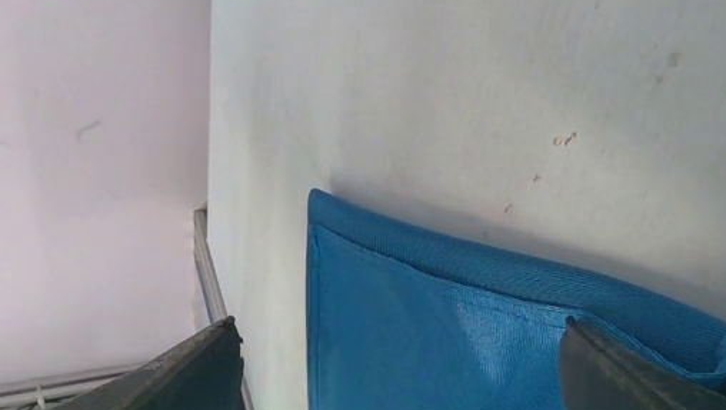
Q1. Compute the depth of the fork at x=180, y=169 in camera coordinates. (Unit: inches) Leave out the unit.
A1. Not in view

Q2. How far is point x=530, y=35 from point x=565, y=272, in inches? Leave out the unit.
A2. 2.4

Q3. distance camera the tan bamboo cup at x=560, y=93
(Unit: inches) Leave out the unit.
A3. Not in view

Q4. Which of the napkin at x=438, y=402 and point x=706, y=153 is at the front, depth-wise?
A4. point x=706, y=153

